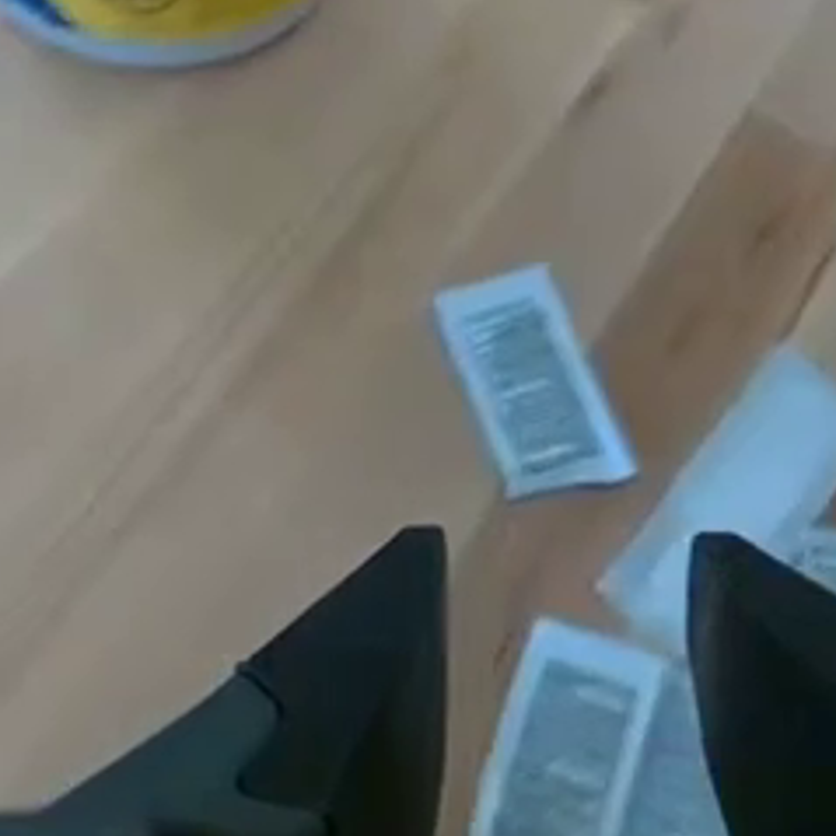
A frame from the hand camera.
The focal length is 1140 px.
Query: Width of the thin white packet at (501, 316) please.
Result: Approximately 1.3 in.
